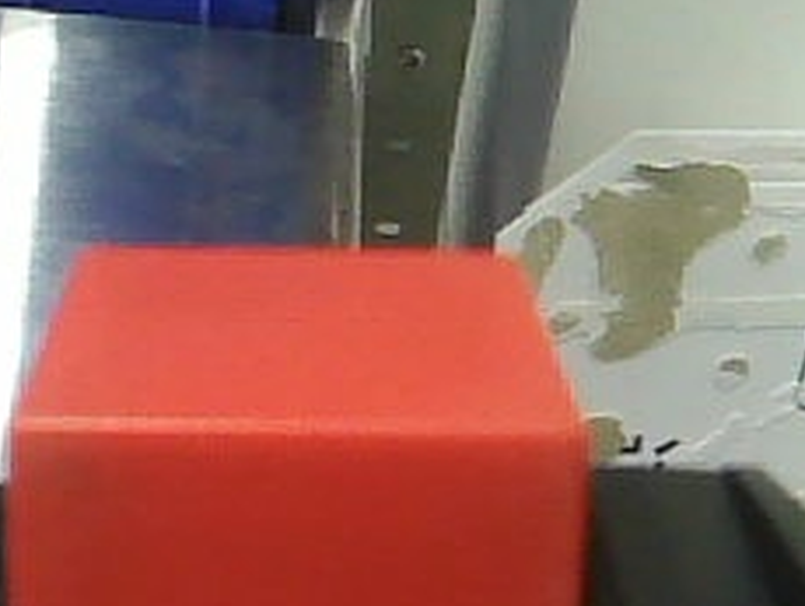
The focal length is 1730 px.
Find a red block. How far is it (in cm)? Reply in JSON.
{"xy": [299, 488], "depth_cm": 9.4}
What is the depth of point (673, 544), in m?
0.100
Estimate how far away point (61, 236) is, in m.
0.510
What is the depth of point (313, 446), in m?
0.093
